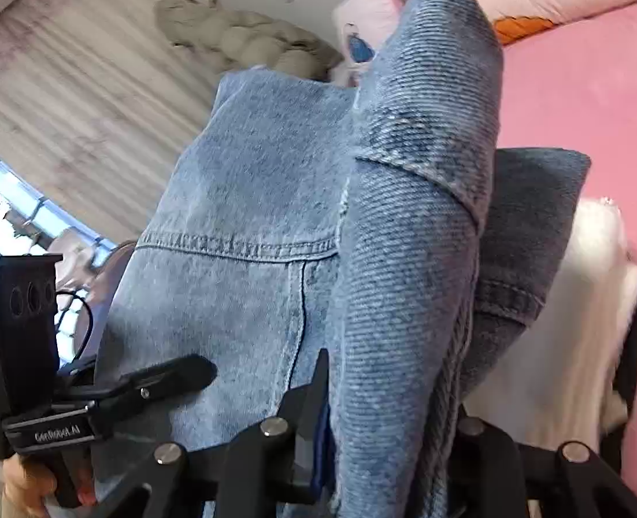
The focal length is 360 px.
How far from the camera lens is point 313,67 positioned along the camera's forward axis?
135.2 centimetres

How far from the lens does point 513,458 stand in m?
0.061

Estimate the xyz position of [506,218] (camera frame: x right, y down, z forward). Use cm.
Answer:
(5.8, -1.3, 10.0)

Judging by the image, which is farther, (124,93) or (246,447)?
(124,93)

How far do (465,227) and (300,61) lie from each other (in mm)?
1485

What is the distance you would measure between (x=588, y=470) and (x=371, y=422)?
0.169ft

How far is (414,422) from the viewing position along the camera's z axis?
0.204 ft

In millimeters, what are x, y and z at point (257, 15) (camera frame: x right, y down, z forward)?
(-319, -1099, 1327)

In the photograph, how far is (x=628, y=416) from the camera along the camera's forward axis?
0.201 metres

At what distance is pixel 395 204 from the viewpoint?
0.207 feet

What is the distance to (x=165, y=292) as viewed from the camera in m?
0.178

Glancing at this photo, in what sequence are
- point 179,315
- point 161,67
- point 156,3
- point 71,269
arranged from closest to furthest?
point 179,315
point 71,269
point 156,3
point 161,67

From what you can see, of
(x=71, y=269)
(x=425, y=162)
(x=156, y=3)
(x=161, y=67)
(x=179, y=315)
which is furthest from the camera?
(x=161, y=67)

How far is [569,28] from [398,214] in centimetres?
87.7

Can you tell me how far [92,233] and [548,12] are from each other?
5.506 feet

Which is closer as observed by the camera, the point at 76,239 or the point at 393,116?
the point at 393,116

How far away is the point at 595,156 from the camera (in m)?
0.365

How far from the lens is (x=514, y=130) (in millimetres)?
526

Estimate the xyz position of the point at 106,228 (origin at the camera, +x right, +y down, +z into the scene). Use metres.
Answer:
(-0.901, -0.131, 1.306)

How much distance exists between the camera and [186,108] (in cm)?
153.6

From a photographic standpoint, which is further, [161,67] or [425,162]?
[161,67]

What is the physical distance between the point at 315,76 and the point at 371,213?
151.0cm

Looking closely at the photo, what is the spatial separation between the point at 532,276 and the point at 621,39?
2.377 ft
